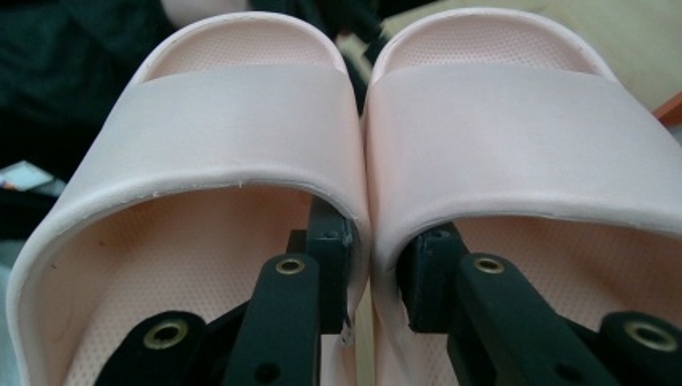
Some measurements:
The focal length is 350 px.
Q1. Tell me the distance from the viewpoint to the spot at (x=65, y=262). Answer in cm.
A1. 9.4 cm.

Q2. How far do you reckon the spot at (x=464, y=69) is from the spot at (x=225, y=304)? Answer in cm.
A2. 12.8 cm.

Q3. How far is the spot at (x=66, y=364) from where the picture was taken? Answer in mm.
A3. 101 mm.

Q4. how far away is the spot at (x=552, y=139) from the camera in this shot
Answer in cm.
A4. 8.3 cm.

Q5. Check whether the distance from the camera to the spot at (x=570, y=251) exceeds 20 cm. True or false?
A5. False.

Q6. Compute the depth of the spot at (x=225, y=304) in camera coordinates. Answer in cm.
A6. 14.5 cm.

